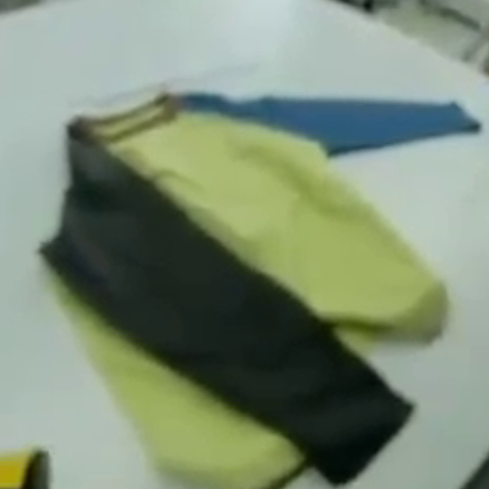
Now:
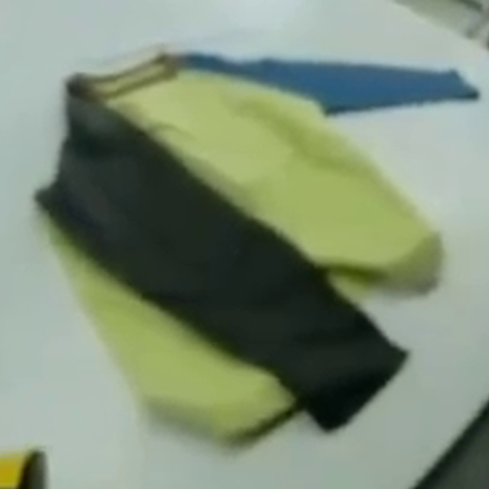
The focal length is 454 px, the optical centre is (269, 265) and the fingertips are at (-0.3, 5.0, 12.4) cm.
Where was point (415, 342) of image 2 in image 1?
[421, 394]
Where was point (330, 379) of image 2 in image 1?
[339, 435]
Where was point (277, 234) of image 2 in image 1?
[284, 289]
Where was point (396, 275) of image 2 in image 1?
[402, 327]
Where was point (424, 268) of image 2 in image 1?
[430, 319]
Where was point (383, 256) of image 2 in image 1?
[389, 309]
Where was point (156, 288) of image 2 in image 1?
[165, 347]
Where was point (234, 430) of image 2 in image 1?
out of view
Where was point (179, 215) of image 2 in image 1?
[185, 270]
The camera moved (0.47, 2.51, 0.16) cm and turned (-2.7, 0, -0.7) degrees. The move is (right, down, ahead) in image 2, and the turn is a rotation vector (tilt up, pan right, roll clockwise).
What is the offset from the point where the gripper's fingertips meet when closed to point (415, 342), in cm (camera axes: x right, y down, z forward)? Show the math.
Match in image 1: (421, 394)
Lens distortion: too large to triangulate
Depth ≈ 31.2 cm
Right of the camera ≈ 10.5 cm
Down from the camera ≈ 5.6 cm
From the fingertips = (right, down, depth) - fingertips = (10.5, 5.6, 31.2) - (-0.3, 5.0, 12.4) = (10.8, 0.6, 18.8) cm
If I closed now, would that point be between the fingertips? no
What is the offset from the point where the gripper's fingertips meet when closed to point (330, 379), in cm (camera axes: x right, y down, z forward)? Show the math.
Match in image 1: (339, 435)
Lens distortion: too large to triangulate
Depth ≈ 27.1 cm
Right of the camera ≈ 3.8 cm
Down from the camera ≈ 7.0 cm
From the fingertips = (right, down, depth) - fingertips = (3.8, 7.0, 27.1) - (-0.3, 5.0, 12.4) = (4.1, 2.0, 14.7) cm
If I closed now, would that point be between the fingertips? no
